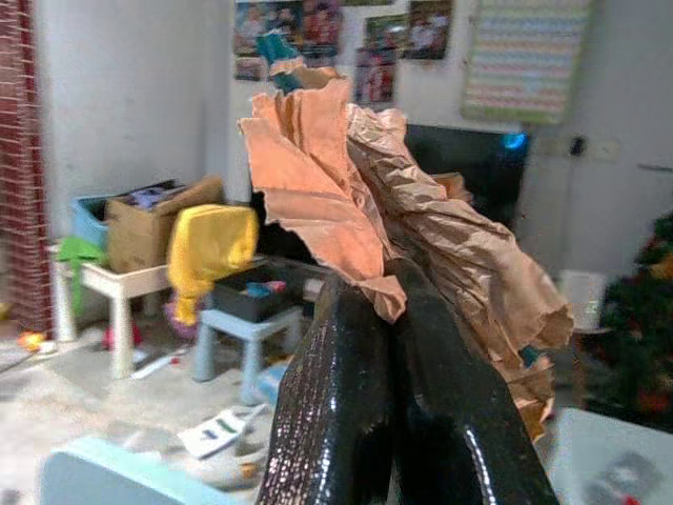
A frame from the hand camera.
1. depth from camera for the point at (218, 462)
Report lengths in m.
1.143 m.
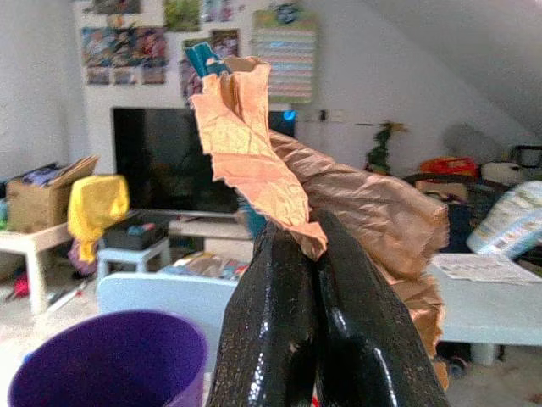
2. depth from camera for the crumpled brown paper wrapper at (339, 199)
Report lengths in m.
0.117 m.
